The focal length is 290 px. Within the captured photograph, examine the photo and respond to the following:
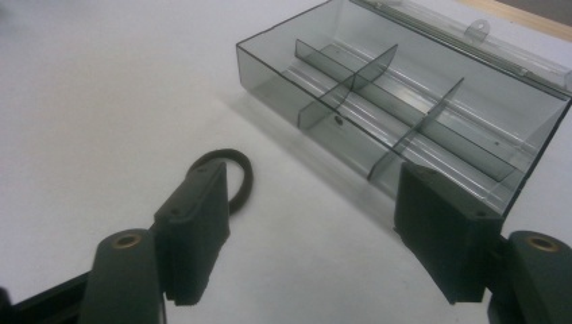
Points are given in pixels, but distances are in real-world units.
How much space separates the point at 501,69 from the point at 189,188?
22.6cm

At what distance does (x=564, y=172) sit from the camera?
0.678 feet

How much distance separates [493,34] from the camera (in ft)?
1.018

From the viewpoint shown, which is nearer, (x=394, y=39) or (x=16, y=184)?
(x=16, y=184)

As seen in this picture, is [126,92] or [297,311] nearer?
[297,311]

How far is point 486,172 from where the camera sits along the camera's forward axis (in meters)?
0.190

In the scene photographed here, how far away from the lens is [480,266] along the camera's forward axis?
68 millimetres

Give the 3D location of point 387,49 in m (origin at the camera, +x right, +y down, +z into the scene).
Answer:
(0.092, -0.101, 0.262)

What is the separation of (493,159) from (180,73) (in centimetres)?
24.1

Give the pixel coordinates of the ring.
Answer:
(247, 181)

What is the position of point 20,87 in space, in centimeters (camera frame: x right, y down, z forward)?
(-20.8, -5.9, 22.9)

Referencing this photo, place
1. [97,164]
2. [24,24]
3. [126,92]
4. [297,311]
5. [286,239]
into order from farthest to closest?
[24,24] > [126,92] > [97,164] > [286,239] > [297,311]

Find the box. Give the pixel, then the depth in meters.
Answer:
(283, 81), 0.182 meters

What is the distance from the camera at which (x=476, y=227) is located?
0.215 ft

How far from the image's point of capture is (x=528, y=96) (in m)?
0.204

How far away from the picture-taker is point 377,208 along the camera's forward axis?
0.593 ft

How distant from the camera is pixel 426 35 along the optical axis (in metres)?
0.227

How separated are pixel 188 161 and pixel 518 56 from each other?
321mm

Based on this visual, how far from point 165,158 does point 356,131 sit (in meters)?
0.125
